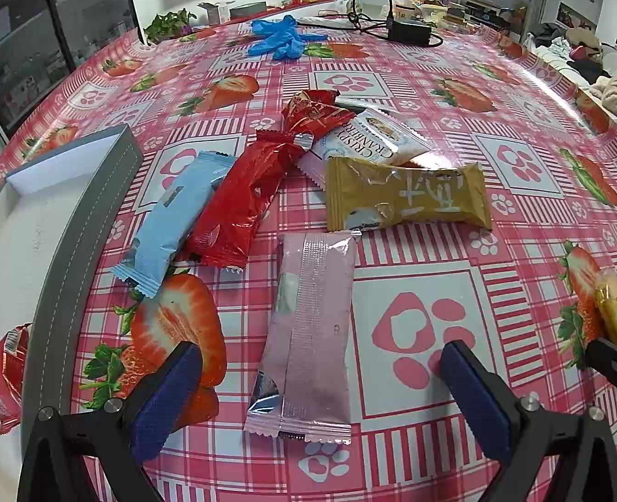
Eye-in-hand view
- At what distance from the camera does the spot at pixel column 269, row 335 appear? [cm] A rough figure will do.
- 10 centimetres or so.
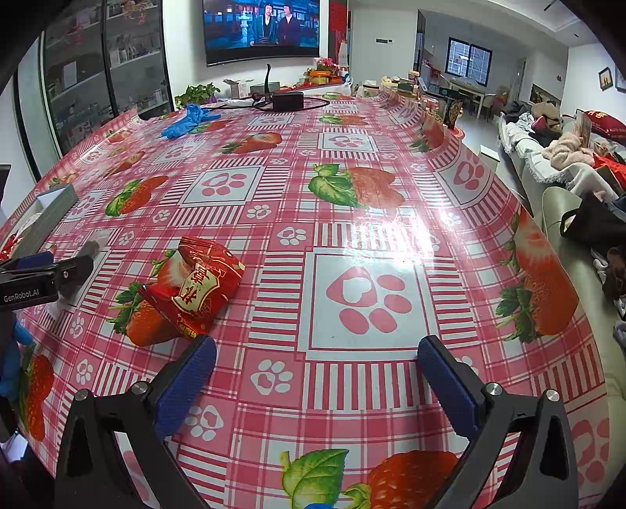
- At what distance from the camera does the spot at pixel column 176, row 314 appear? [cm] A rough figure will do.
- 10 centimetres or so.
